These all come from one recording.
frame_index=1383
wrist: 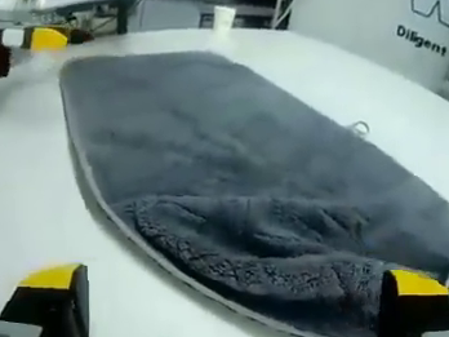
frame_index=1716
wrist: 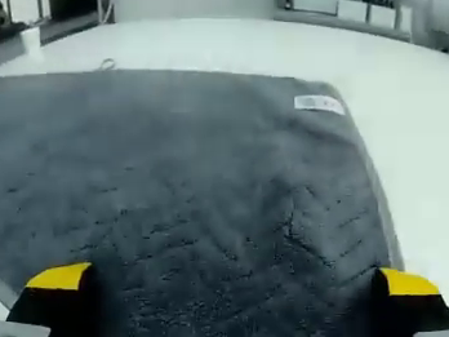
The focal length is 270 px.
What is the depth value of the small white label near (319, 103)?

26.7cm

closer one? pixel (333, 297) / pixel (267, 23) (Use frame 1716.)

pixel (333, 297)

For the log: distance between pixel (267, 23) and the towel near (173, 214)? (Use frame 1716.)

84.9cm

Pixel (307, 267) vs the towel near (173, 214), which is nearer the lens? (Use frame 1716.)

pixel (307, 267)

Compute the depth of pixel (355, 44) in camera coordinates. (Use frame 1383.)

229.5cm

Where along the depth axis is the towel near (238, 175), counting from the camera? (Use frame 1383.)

24.9cm

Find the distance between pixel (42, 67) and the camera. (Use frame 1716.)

47.6cm

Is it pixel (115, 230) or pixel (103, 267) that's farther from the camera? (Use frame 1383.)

pixel (115, 230)

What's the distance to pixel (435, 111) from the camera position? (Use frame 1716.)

28.1cm

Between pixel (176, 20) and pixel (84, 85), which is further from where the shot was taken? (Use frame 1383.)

pixel (176, 20)

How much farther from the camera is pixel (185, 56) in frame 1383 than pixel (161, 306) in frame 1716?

41.2cm

